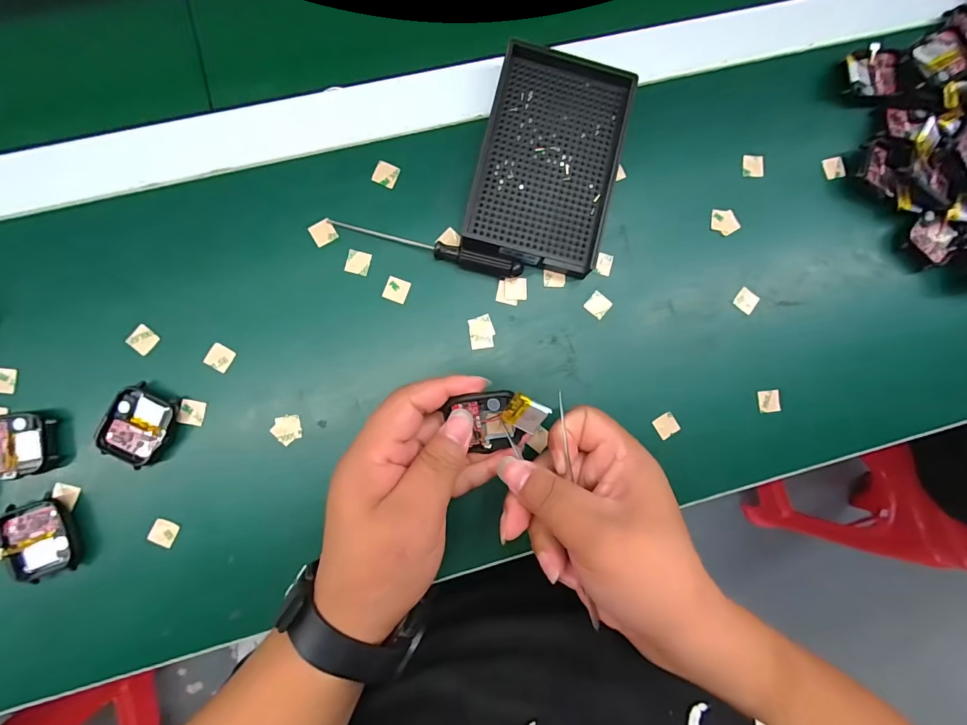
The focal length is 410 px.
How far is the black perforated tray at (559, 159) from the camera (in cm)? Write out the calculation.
Edges: (576, 56), (524, 266)
Actual size ≈ 14.7 cm
Size in pixels = √((576 − 524)² + (266 − 56)²) = 216 px
Depth = focal length × actual size / size in pixels = 410 × 14.7 / 216 = 27.9 cm
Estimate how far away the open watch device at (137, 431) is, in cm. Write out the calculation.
Edges: (156, 391), (119, 460)
Actual size ≈ 4.9 cm
Size in pixels = √((156 − 119)² + (460 − 391)²) = 78 px
Depth = focal length × actual size / size in pixels = 410 × 4.9 / 78 = 25.8 cm
